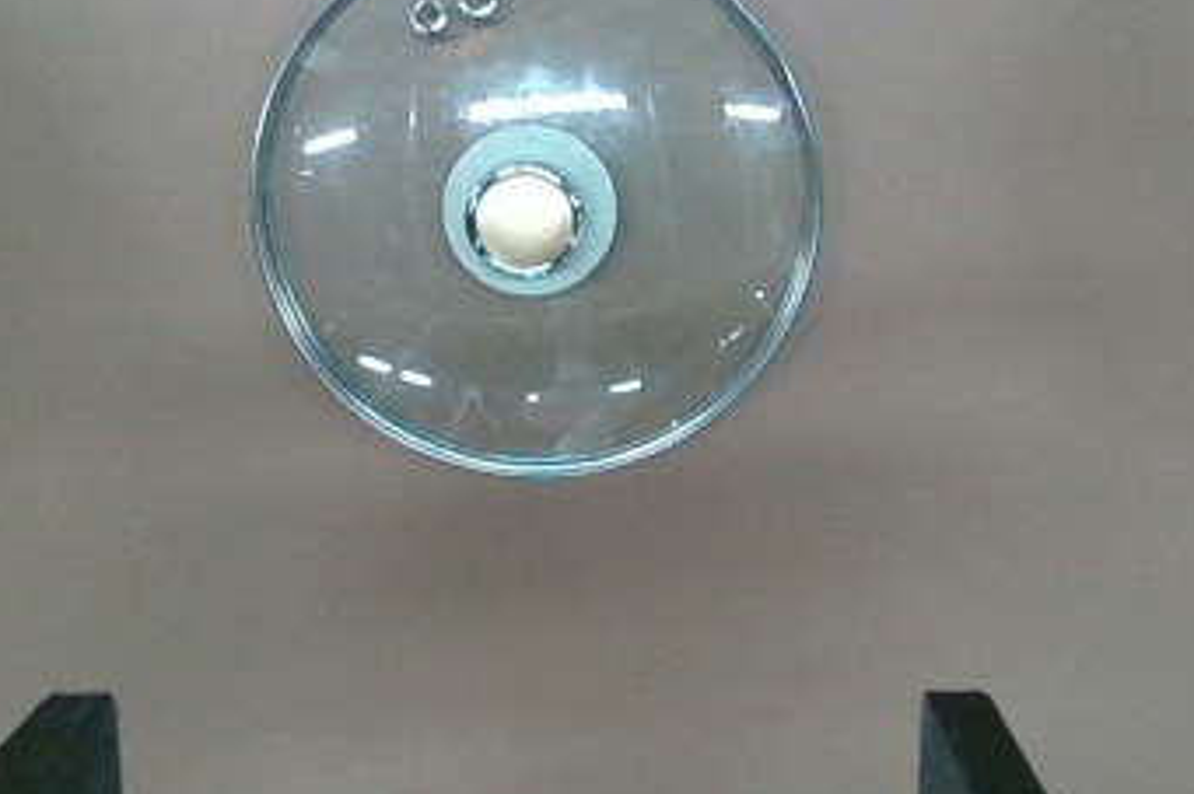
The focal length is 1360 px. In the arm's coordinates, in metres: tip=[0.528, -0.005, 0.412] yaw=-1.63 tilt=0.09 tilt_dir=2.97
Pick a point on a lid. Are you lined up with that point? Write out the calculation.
Lid: pixel (540, 152)
Spot straight below the gripper: (592, 201)
Offset right in the image ≈ -0.020 m
Offset up in the image ≈ 0.020 m
Image right, in the arm's axes = (cos(yaw), sin(yaw)) = (cos(-1.63), sin(-1.63)) = (-0.059, -0.998)
Image up, in the arm's axes = (-sin(yaw), cos(yaw)) = (0.998, -0.059)
Move = offset right · image right + offset up · image up = -0.020 · (-0.059, -0.998) + 0.020 · (0.998, -0.059) = (0.021, 0.019) m
New position = tip + move = (0.528, -0.005) + (0.021, 0.019) = (0.549, 0.014) m
Distance to move = √(0.021² + 0.019²) = 0.028 m
Lined up (within 0.02 m)? 0.028 ≥ 0.02, so no
